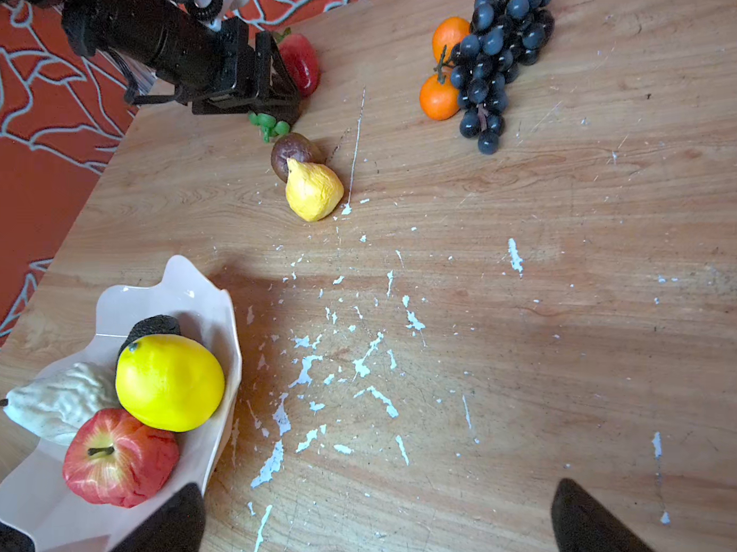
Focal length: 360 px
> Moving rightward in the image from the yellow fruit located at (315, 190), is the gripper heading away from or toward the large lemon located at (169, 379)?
away from
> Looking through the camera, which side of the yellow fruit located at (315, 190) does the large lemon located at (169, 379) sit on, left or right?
left
